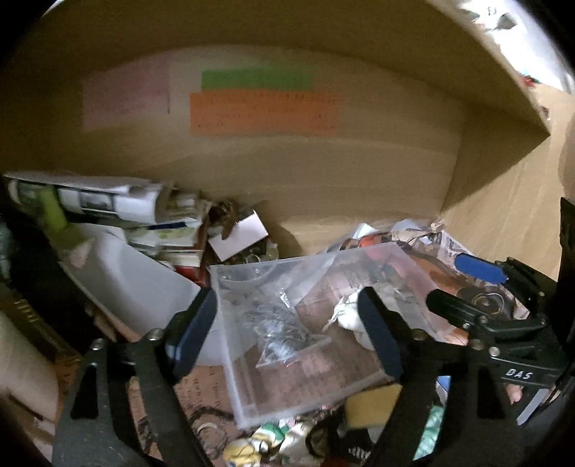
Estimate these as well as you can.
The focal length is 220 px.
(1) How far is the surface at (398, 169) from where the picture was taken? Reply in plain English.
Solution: I'd say 357 mm.
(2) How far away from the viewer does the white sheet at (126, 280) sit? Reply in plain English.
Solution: The camera is 173 mm from the white sheet at (126, 280).
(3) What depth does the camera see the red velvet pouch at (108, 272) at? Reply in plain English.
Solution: I'd need a view that shows the red velvet pouch, and this one doesn't.
